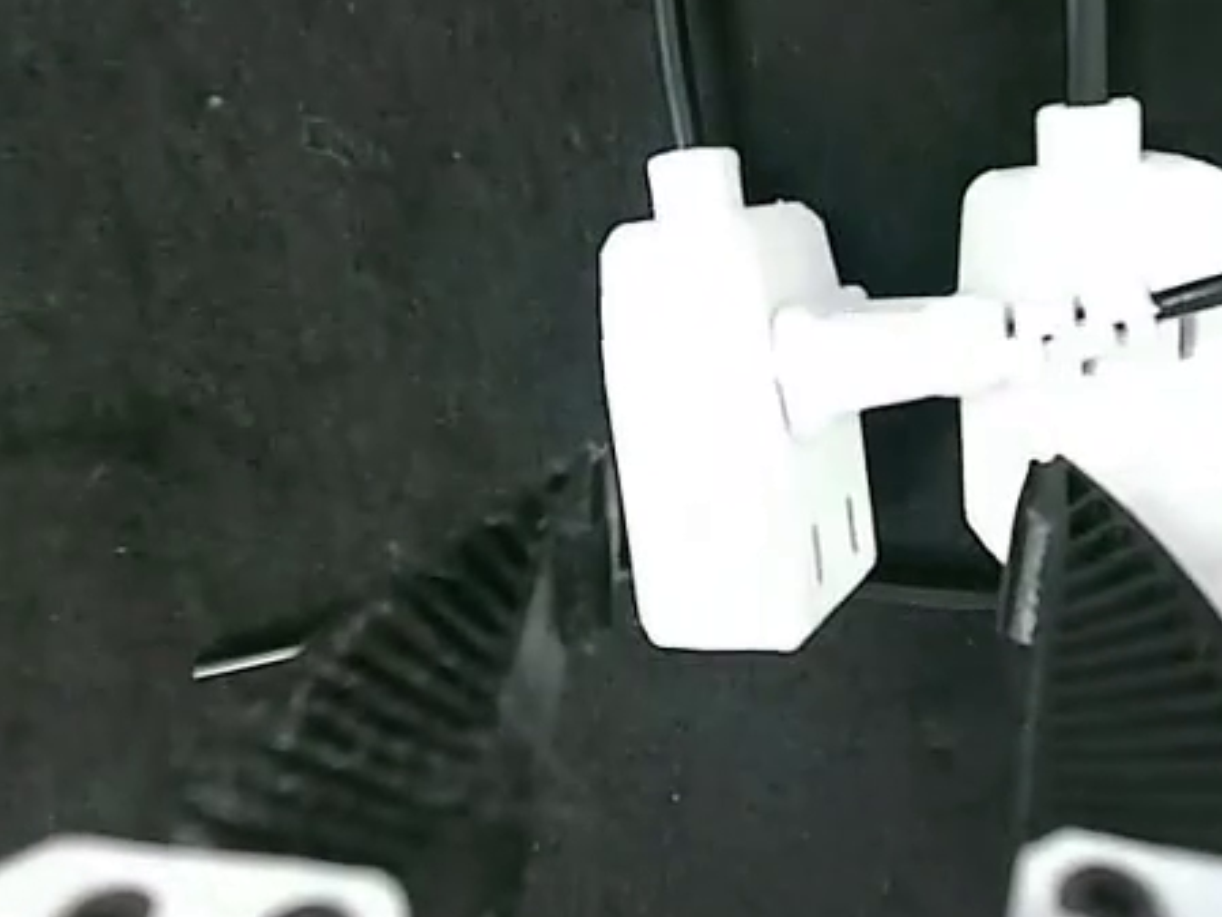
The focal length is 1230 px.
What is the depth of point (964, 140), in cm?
15.3
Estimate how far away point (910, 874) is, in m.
0.185
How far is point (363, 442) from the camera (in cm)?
16.7
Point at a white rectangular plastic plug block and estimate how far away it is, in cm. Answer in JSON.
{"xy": [749, 515], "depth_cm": 13.3}
